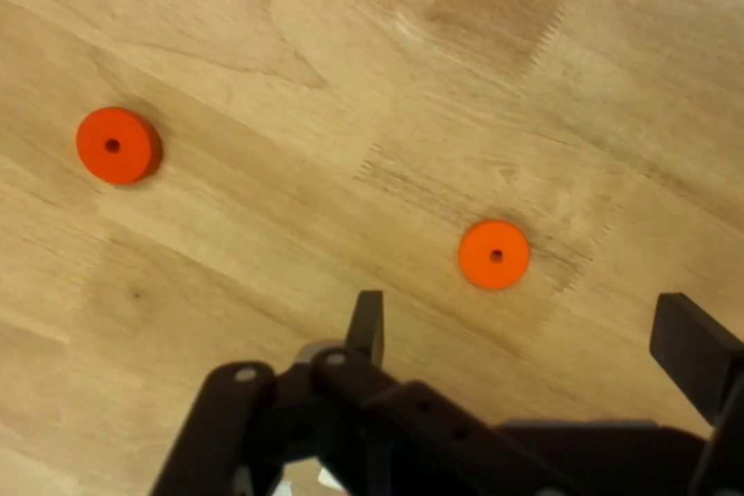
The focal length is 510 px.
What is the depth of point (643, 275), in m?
0.282
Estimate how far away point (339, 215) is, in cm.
26.7
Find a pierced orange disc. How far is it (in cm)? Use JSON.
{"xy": [494, 250], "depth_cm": 26.5}
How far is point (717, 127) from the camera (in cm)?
26.4
